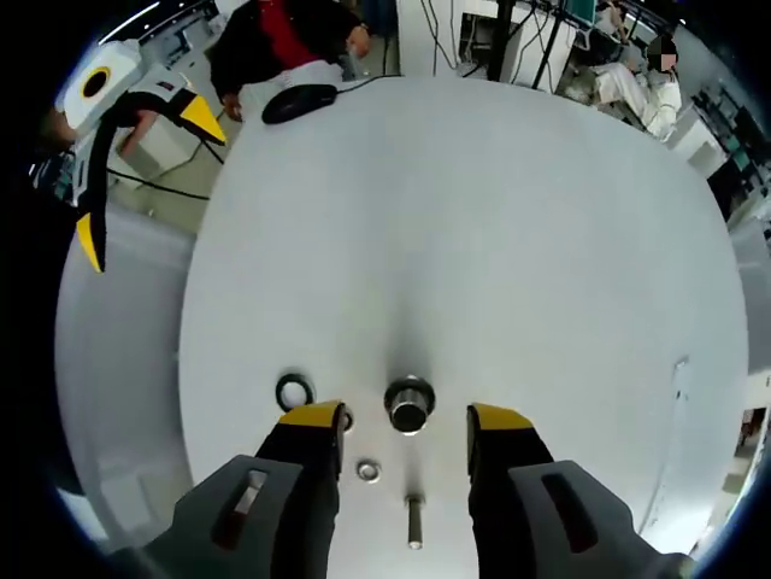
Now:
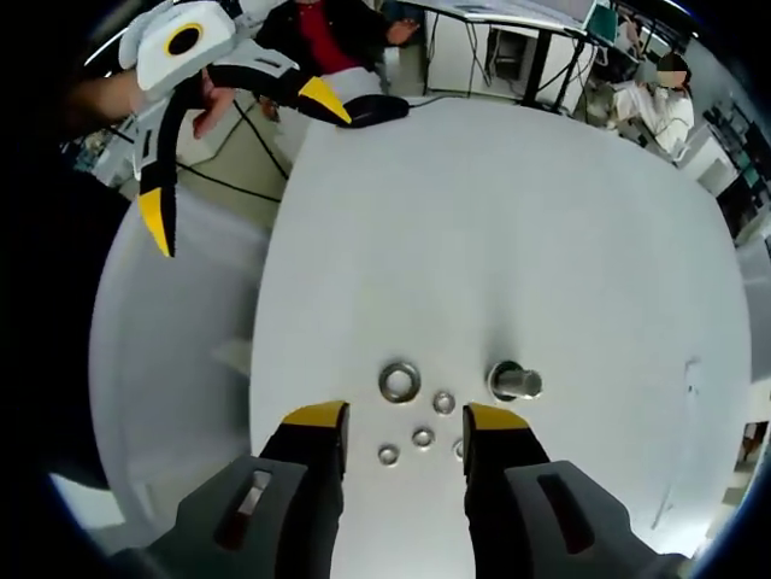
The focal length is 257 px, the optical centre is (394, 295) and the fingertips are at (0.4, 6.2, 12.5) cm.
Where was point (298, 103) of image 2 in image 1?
[182, 123]
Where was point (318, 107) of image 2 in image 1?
[194, 127]
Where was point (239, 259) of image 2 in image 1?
[168, 268]
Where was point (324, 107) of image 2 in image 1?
[198, 127]
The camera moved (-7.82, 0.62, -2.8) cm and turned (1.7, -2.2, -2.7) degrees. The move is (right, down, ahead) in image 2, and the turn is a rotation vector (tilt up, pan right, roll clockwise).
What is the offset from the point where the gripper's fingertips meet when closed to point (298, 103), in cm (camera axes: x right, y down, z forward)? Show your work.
Same point in image 1: (182, 123)
Lens distortion: too large to triangulate
Depth: about 14.1 cm
Right of the camera: about -7.2 cm
Down from the camera: about -14.3 cm
From the fingertips = (right, down, depth) - fingertips = (-7.2, -14.3, 14.1) - (0.4, 6.2, 12.5) = (-7.6, -20.5, 1.6) cm
Between the fingers? no
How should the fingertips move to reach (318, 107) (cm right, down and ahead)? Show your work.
Same point in image 1: (194, 127)
Lens distortion: too large to triangulate
Depth: about 14.7 cm
Right of the camera: about -5.6 cm
Down from the camera: about -13.9 cm
From the fingertips = (right, down, depth) - fingertips = (-5.6, -13.9, 14.7) - (0.4, 6.2, 12.5) = (-6.0, -20.1, 2.2) cm
Between the fingers? no
